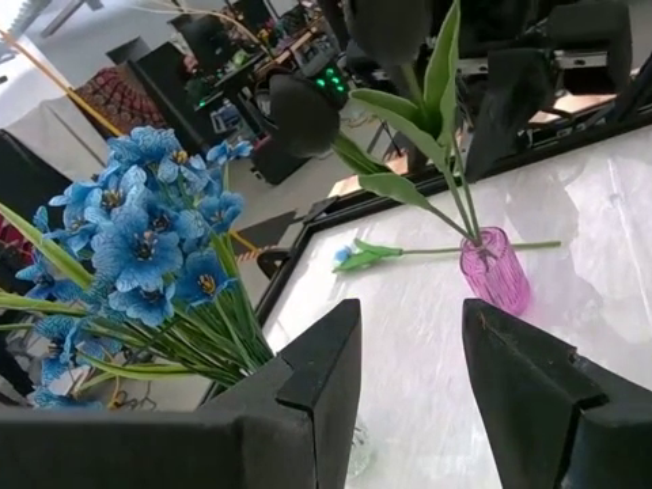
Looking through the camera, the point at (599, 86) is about 247 millimetres away.
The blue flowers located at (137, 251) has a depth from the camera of 188 millimetres.
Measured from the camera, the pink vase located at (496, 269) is 380 millimetres away.
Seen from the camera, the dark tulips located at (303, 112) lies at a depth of 228 millimetres.
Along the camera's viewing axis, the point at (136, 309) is 190 millimetres out.
